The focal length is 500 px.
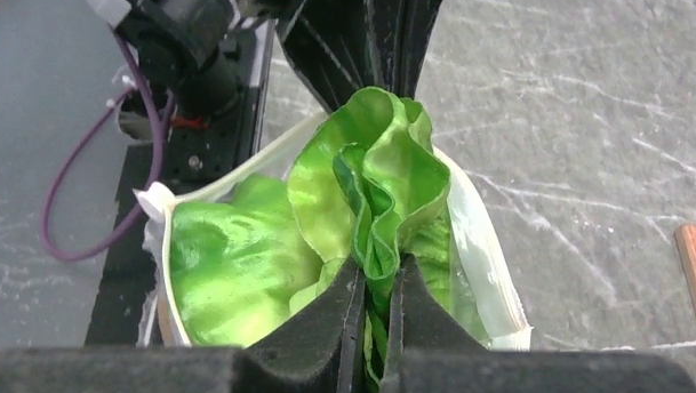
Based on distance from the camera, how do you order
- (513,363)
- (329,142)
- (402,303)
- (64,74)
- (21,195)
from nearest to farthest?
(513,363) < (402,303) < (329,142) < (21,195) < (64,74)

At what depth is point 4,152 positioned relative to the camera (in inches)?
21.82

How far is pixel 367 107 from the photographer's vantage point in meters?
0.168

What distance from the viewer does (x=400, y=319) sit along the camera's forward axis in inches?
3.55

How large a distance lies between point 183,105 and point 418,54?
343 mm

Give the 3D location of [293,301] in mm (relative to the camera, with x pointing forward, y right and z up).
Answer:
(173, -18, -36)

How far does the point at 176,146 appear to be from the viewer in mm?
511

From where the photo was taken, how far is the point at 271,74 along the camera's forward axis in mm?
558

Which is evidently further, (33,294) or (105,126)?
(105,126)

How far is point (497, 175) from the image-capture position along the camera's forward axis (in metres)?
0.451

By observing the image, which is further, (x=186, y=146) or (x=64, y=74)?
(x=64, y=74)

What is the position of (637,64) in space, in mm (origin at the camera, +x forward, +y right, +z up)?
(486, 302, 138)

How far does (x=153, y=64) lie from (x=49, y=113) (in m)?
0.207

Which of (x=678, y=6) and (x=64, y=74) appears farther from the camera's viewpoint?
(x=64, y=74)

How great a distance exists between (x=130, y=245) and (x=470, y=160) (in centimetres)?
32.2

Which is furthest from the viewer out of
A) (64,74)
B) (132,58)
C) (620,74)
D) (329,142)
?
(64,74)

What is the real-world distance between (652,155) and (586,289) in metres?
0.152

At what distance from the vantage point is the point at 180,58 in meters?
0.428

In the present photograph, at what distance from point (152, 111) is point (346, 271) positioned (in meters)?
0.372

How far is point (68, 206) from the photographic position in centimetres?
50.8

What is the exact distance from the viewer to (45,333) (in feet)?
1.461

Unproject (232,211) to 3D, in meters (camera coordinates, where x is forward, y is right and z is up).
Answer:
(0.201, -0.045, -0.006)

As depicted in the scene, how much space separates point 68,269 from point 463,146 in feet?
1.243
